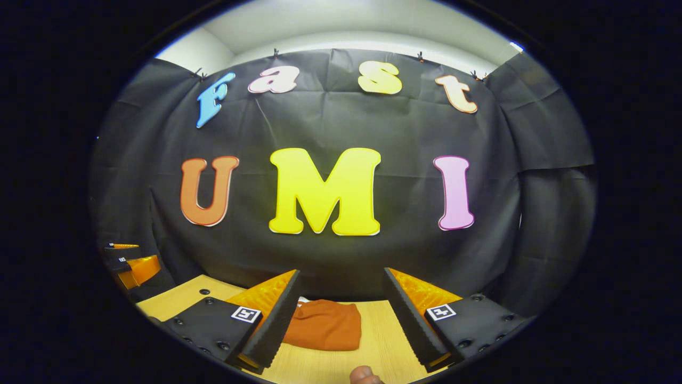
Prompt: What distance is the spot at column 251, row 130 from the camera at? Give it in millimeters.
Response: 531 millimeters

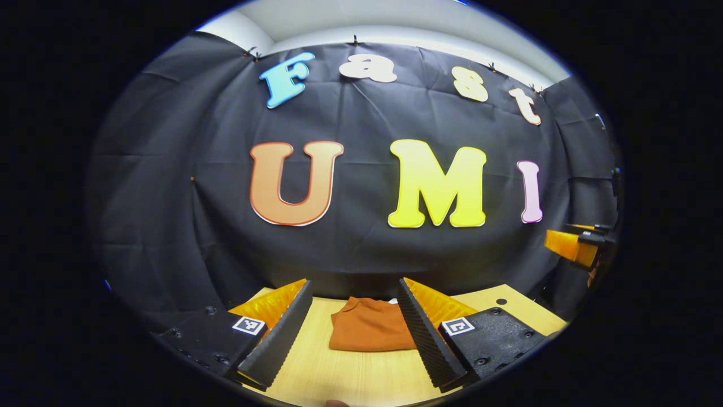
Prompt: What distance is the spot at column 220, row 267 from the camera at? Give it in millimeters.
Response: 495 millimeters

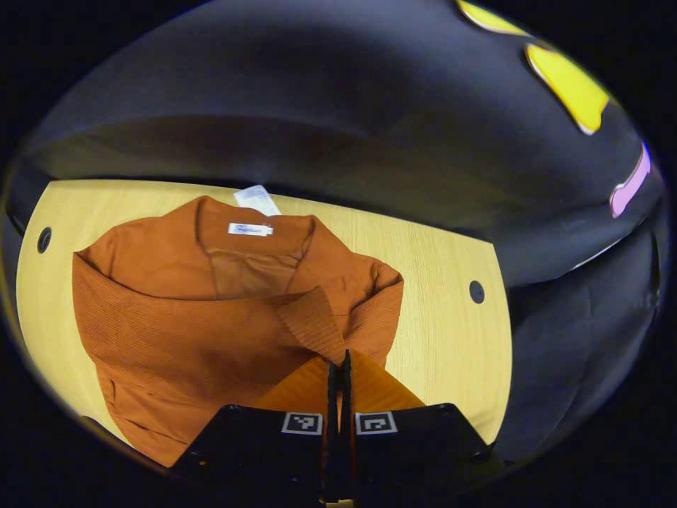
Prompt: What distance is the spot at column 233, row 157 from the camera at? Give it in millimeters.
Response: 215 millimeters

